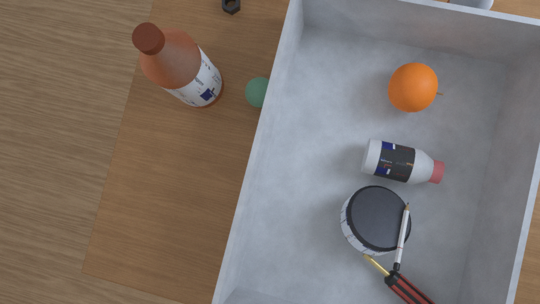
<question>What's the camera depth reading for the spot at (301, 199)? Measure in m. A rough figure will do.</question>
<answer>0.53 m</answer>
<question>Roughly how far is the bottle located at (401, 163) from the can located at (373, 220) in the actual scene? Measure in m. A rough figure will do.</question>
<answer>0.08 m</answer>
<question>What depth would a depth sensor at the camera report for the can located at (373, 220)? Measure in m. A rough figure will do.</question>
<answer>0.47 m</answer>
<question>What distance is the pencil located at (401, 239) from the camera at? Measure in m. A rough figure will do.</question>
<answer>0.46 m</answer>
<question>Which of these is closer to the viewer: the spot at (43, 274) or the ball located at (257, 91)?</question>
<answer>the ball located at (257, 91)</answer>
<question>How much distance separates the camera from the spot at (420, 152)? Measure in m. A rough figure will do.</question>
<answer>0.48 m</answer>
